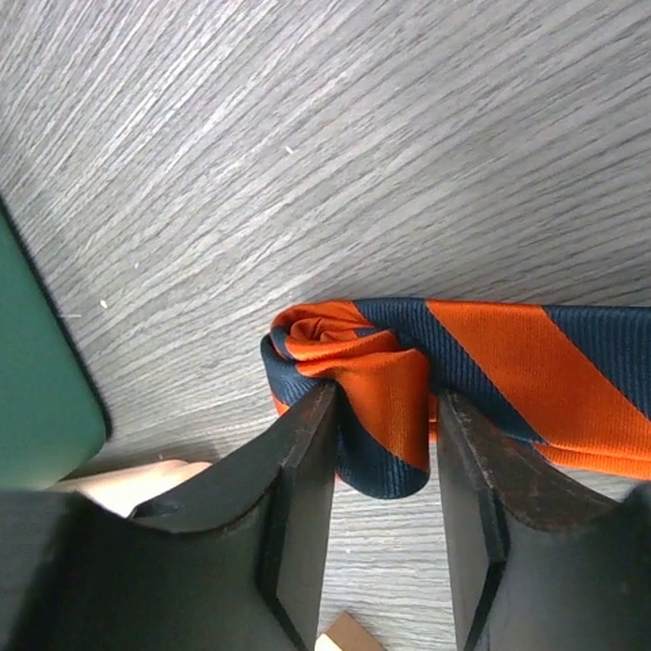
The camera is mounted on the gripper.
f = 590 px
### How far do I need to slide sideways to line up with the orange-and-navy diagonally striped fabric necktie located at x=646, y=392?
Right by 2.1 inches

